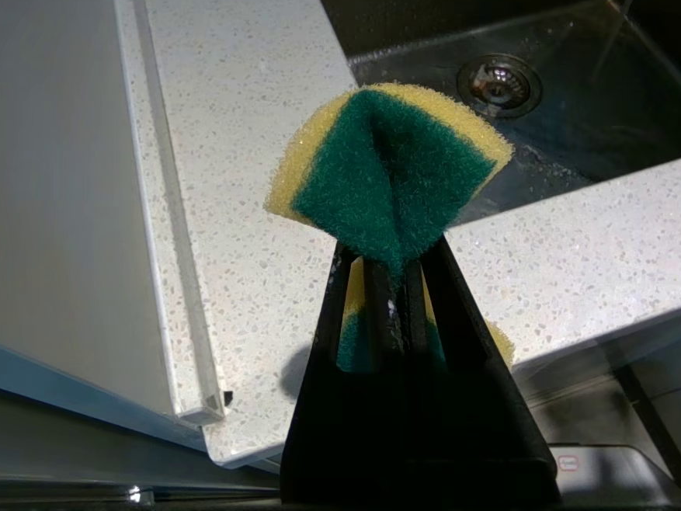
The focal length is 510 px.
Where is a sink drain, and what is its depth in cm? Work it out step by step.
Pixel: (499, 86)
Opposite edges: (457, 86), (540, 86)
Size in pixels = 540 - 457 = 83 px
Actual size ≈ 11.6 cm
Depth = focal length * actual size / size in pixels = 510 * 11.6 / 83 = 71.3 cm
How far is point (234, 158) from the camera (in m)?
0.383
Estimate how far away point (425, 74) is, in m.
0.720
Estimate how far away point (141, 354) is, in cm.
23.6
